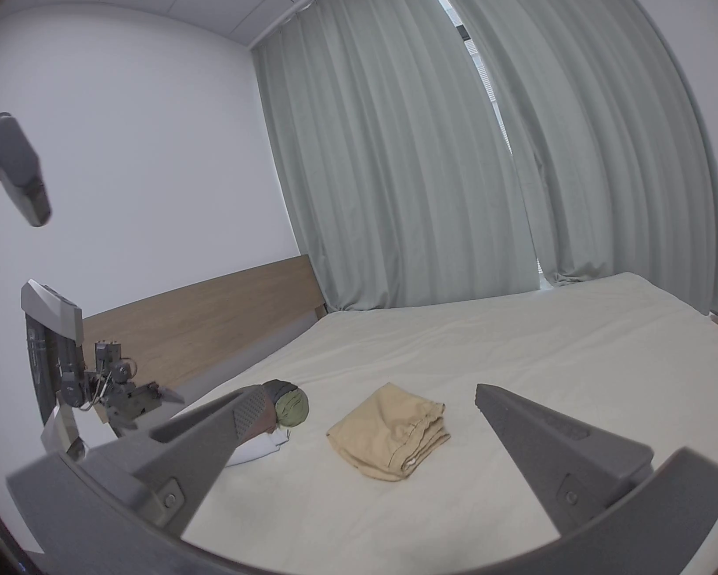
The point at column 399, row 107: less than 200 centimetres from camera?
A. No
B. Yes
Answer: B
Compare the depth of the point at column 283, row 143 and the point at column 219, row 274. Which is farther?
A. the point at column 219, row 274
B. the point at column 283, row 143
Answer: B
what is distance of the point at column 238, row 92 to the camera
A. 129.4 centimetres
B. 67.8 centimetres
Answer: A
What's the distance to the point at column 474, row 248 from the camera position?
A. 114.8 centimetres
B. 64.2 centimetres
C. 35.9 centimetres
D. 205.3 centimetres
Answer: A
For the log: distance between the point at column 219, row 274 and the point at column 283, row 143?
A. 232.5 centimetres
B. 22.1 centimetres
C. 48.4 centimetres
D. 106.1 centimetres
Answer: D
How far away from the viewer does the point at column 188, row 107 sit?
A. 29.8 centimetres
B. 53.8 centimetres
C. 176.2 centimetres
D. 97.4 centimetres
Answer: D
